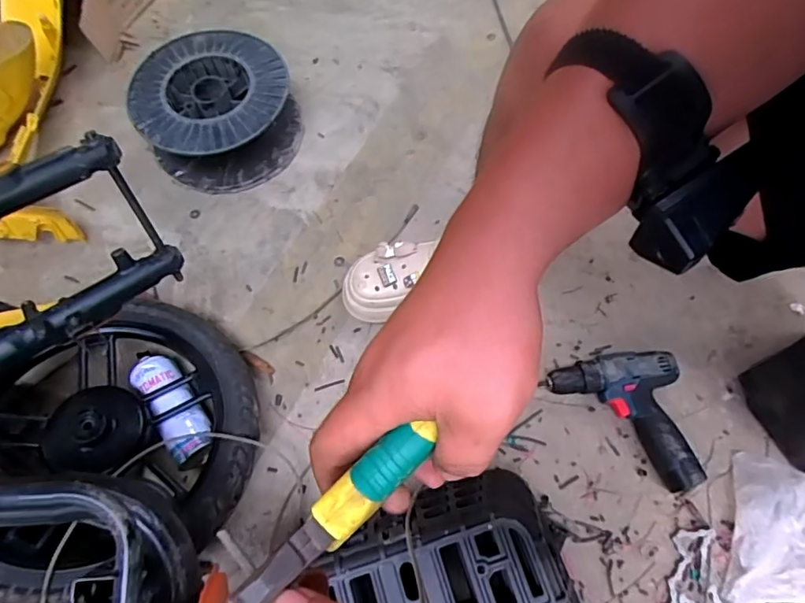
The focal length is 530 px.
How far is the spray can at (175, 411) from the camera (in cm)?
73.4
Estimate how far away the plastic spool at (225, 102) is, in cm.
92.9
